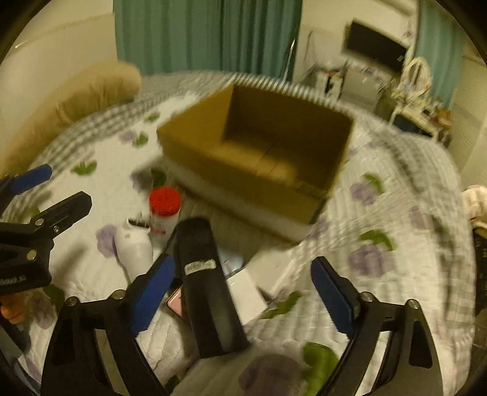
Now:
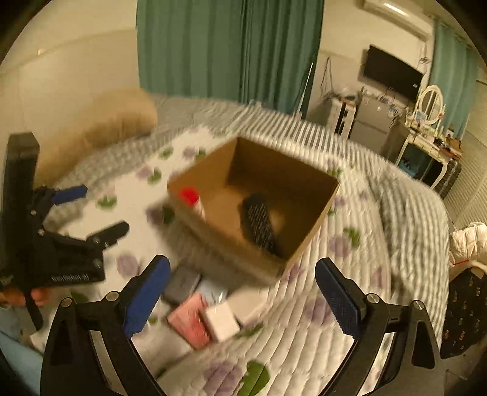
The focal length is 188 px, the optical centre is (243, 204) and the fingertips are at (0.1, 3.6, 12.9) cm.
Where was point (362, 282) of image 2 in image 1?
[399, 223]
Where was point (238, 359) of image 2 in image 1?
[285, 348]
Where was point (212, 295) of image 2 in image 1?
[225, 265]
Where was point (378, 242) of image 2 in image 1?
[403, 184]
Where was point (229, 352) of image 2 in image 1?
[267, 340]
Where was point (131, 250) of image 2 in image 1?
[114, 222]
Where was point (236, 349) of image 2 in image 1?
[275, 334]
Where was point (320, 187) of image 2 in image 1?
[333, 129]
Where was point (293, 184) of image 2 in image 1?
[302, 130]
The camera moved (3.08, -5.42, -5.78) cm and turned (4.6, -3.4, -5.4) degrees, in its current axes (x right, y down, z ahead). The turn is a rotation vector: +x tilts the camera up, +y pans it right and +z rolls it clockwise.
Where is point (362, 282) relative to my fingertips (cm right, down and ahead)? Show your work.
Same point in image 1: (399, 223)
Lens distortion: too large to triangulate
Depth ≈ 20.7 cm
Right of the camera ≈ 16.7 cm
Down from the camera ≈ 10.9 cm
Offset = (right, down, depth) - fingertips = (16.7, 10.9, 20.7) - (0.1, 3.6, 12.9) = (16.6, 7.3, 7.8) cm
Would the fingertips close on that exact spot? no
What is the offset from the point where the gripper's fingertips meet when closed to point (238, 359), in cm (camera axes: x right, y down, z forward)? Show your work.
Same point in image 1: (285, 348)
Lens distortion: too large to triangulate
Depth ≈ 15.2 cm
Right of the camera ≈ -0.5 cm
Down from the camera ≈ 16.8 cm
Offset = (right, down, depth) - fingertips = (-0.5, 16.8, 15.2) - (0.1, 3.6, 12.9) = (-0.6, 13.2, 2.3) cm
Would the fingertips close on that exact spot? no
